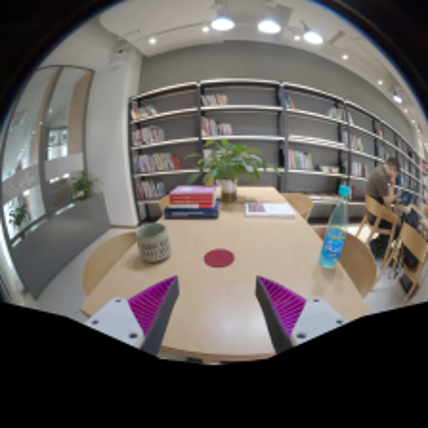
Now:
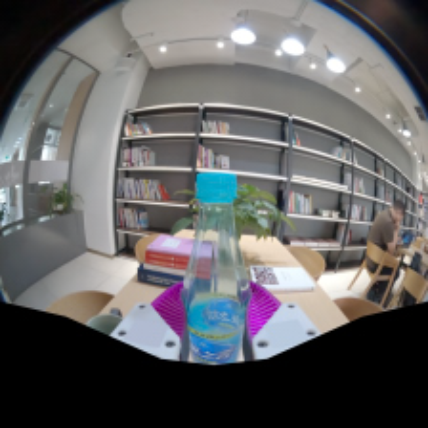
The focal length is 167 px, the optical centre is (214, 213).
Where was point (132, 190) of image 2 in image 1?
[147, 164]
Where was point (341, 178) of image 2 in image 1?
[338, 137]
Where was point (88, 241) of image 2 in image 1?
[111, 218]
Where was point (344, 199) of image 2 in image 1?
[344, 156]
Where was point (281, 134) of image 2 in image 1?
[276, 100]
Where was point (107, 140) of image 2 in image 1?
[117, 126]
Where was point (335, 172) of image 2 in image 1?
[332, 132]
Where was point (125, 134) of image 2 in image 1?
[132, 118]
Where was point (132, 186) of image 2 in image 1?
[147, 161]
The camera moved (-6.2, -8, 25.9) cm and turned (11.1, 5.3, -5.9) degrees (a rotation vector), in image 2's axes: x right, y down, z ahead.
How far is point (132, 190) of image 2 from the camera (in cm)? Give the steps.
Same point in image 1: (147, 164)
Lens distortion: too large to triangulate
Depth ≈ 199.0 cm
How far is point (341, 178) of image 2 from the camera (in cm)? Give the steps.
Same point in image 1: (338, 137)
Lens distortion: too large to triangulate
Depth ≈ 196.3 cm
